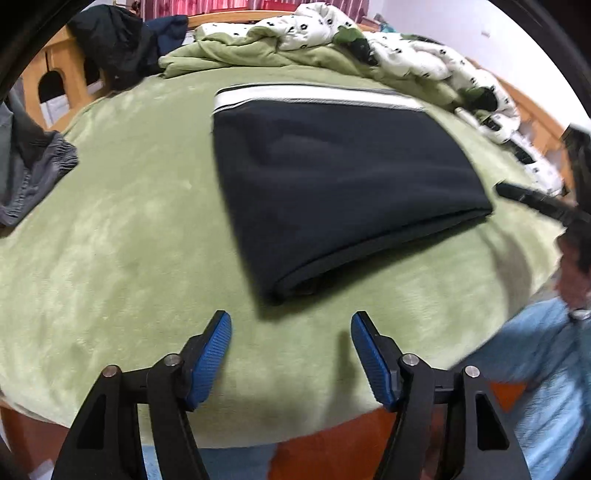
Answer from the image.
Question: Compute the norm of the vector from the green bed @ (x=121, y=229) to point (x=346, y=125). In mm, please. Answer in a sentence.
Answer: From the green bed @ (x=121, y=229) to point (x=346, y=125) it is 254 mm.

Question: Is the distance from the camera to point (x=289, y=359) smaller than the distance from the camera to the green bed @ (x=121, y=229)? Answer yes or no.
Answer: Yes

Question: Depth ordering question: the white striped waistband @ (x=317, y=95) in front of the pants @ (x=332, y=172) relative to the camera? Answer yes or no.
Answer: No

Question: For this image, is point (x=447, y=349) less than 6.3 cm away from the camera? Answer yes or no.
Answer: No

